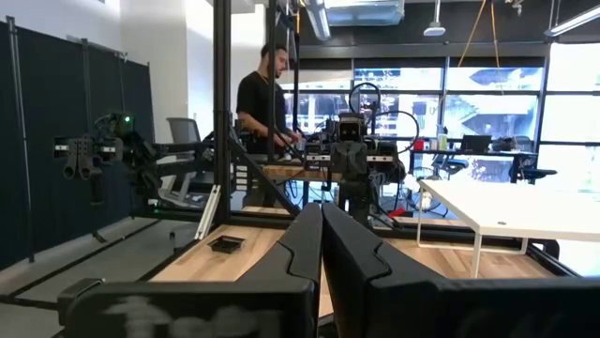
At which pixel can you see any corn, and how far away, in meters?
Not in frame
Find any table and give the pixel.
[511, 204]
